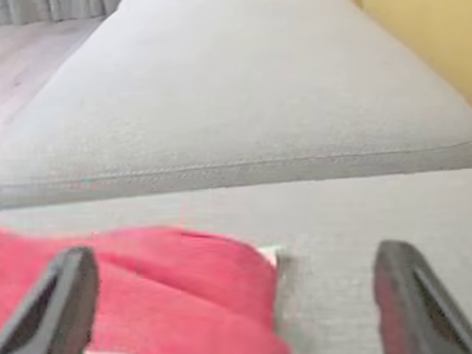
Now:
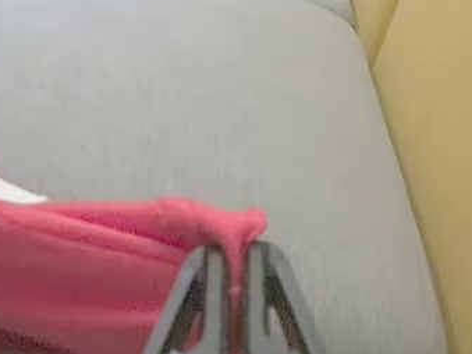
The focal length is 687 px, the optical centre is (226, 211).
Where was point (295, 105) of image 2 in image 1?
[319, 40]
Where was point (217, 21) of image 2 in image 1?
[232, 16]
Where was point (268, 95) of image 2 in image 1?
[296, 41]
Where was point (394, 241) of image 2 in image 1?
[431, 85]
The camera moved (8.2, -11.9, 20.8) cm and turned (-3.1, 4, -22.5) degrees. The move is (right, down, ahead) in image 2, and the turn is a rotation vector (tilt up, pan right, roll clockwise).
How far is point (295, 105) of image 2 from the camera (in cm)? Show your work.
In image 1: (319, 40)
Lens distortion: small
Without the rotation = (319, 40) rotated by (3.1, -4, 22.5) degrees = (338, 43)
Shift in y = 43 - 105 = -62 px
Pixels from centre = 43 - 211 = -168 px
Depth = (focal length · move down - pixels from centre · move ahead) / shift = (687 · (-11.9) - (-168) · 20.8) / (-62) = (-8175.3 - (-3494.4)) / (-62) = -4680.9 / (-62) = 75.5 cm
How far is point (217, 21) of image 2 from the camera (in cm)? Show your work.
In image 1: (232, 16)
Lens distortion: small
Without the rotation = (232, 16) rotated by (3.1, -4, 22.5) degrees = (268, -15)
Shift in x = 268 - 217 = 51 px
Pixels from centre = 268 - 226 = 42 px
Depth = (focal length · move right - pixels from centre · move ahead) / shift = (687 · 8.2 - 42 · 20.8) / 51 = (5633.4 - 873.6) / 51 = 4759.8 / 51 = 93.3 cm
